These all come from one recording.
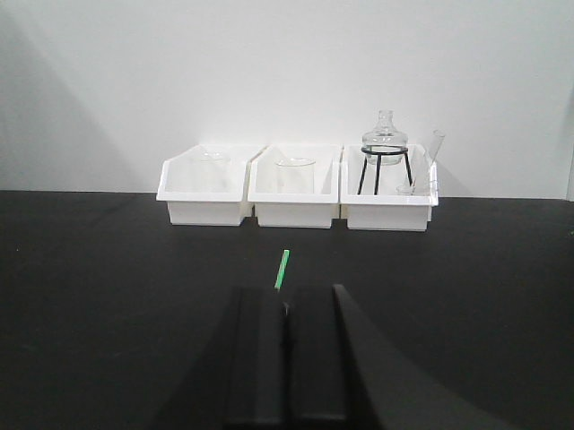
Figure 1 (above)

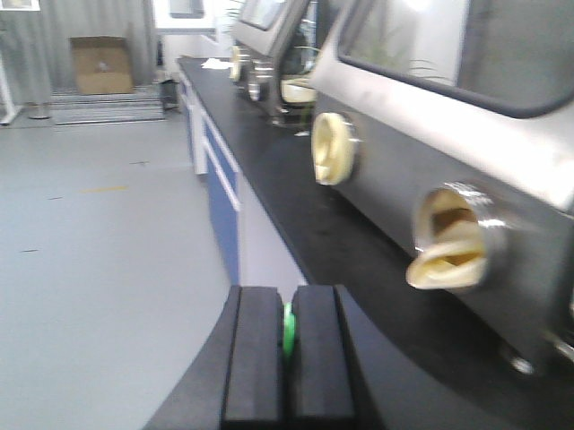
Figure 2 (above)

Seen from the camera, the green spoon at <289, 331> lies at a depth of 0.10 m.
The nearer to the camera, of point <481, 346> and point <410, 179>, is point <481, 346>.
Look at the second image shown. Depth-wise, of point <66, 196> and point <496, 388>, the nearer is point <496, 388>.
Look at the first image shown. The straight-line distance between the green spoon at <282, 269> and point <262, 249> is 0.09 m.
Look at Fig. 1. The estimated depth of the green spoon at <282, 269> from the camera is 0.61 m.
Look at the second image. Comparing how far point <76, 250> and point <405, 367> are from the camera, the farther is point <76, 250>.
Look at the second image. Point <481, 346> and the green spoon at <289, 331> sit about 0.59 m from each other.
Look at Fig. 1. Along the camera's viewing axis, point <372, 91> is 0.90 m out.
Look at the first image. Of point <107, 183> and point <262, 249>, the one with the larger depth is point <107, 183>.
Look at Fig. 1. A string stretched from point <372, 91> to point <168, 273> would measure 0.54 m.
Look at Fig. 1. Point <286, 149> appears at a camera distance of 0.95 m.
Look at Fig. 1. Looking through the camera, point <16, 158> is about 1.05 m away.
